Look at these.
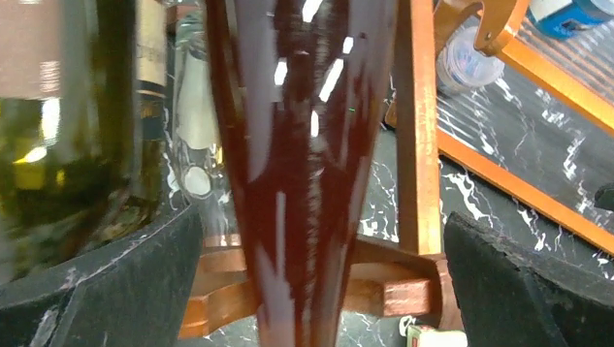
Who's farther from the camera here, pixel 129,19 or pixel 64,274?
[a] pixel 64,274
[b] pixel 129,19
b
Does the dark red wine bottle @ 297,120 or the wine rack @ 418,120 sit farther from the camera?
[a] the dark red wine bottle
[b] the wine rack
b
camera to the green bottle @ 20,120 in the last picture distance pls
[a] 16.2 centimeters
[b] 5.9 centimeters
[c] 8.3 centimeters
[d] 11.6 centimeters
d
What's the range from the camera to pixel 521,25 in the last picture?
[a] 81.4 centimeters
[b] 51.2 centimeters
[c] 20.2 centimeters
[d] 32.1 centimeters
d
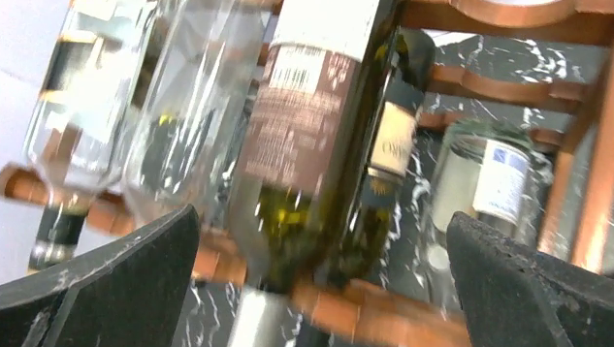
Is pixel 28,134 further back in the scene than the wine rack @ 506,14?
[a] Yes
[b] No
a
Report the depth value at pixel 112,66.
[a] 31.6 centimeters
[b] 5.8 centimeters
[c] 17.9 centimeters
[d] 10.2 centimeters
a
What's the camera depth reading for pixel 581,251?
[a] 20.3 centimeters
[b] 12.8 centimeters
a
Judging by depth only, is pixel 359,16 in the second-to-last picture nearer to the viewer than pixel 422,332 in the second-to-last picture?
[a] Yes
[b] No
a
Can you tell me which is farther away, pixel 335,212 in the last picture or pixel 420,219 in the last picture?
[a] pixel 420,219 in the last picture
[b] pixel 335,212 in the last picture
a
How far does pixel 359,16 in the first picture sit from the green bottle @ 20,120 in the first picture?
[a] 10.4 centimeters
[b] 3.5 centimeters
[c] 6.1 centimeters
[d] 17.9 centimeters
a
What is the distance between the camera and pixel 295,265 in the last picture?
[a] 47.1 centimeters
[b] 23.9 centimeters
b
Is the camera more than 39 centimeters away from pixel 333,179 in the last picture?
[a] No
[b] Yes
a
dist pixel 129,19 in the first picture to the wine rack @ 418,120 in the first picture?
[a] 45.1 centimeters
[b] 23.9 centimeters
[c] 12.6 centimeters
c
